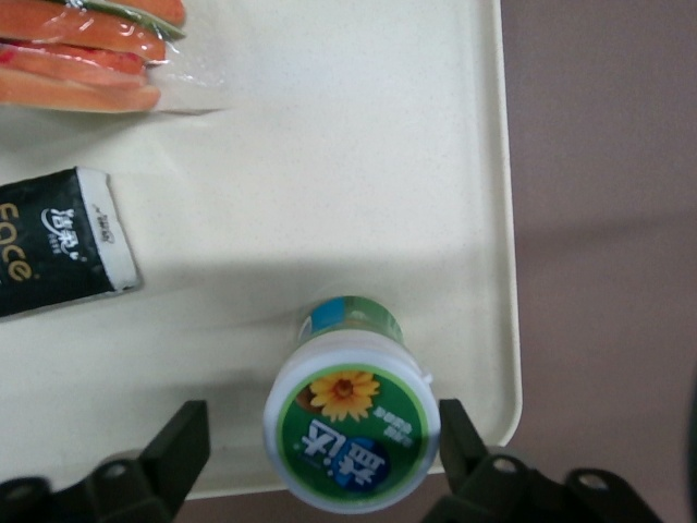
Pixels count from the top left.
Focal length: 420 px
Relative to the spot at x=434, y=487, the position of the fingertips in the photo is higher.
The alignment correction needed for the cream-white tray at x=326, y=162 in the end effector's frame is 0.1 inches left and 3.7 inches up.
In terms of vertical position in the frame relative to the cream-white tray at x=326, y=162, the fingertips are further down.
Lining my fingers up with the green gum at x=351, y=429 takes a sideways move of 0.4 inches right.
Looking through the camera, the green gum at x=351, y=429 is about 4.9 inches away.
